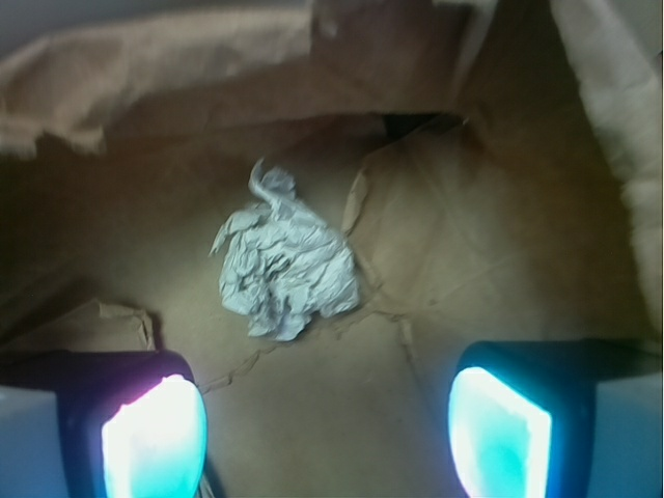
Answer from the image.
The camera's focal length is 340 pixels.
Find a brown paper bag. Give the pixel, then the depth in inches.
498,228, 6.0 inches
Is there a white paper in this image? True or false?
True
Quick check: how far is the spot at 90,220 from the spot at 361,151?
5.0 inches
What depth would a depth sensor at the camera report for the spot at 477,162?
5.7 inches
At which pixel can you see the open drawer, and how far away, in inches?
I can't see the open drawer here.
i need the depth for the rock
The camera can't see the rock from here.
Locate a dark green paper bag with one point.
This photo doesn't show any dark green paper bag.
